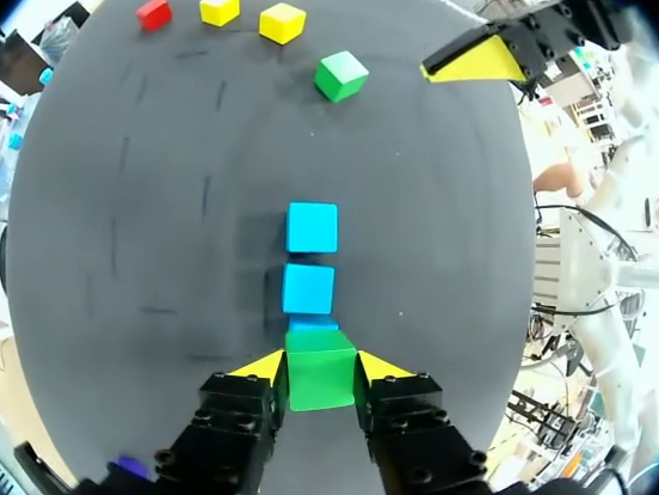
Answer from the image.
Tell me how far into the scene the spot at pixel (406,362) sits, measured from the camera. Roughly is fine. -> Approximately 8 inches.
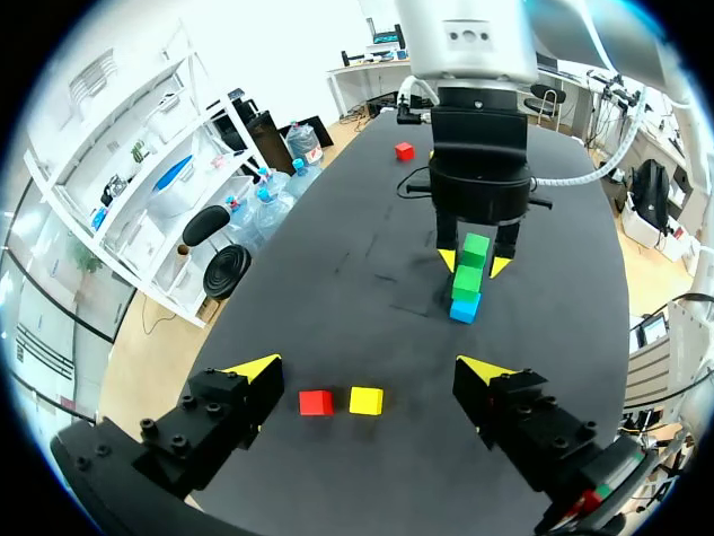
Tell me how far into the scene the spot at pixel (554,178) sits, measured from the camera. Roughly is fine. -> Approximately 14 inches.
